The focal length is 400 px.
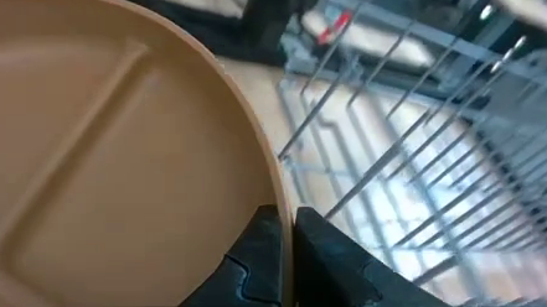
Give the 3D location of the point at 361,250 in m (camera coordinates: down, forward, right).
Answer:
(0.019, 0.078, 0.017)

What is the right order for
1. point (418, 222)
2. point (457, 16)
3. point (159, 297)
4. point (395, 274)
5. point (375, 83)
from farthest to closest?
point (457, 16) → point (375, 83) → point (418, 222) → point (159, 297) → point (395, 274)

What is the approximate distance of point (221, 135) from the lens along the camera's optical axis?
0.419 feet

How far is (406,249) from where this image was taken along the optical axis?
0.405 meters

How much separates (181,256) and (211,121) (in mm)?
43

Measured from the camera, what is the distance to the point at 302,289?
8.8cm

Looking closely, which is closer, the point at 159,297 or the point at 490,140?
the point at 159,297

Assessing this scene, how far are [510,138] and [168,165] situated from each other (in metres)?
0.644

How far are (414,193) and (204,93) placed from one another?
1.297ft

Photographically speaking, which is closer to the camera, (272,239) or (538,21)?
(272,239)

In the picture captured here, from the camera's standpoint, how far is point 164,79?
0.134 m

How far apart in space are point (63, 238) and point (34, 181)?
0.070 ft

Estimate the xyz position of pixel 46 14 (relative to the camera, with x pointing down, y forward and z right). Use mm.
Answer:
(-47, 132, -76)

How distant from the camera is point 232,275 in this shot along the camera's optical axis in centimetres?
6.7

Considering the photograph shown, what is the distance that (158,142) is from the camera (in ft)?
0.427

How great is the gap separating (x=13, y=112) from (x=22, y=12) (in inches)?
1.32

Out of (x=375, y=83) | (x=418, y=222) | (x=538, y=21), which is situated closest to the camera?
(x=418, y=222)

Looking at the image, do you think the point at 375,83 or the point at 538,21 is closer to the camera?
the point at 375,83

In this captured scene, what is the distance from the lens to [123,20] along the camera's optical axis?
0.429 feet

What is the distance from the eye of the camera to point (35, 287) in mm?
120

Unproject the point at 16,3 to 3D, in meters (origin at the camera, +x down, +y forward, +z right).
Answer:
(-0.050, 0.130, -0.085)

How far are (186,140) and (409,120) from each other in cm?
50.8

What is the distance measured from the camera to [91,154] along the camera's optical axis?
129 mm
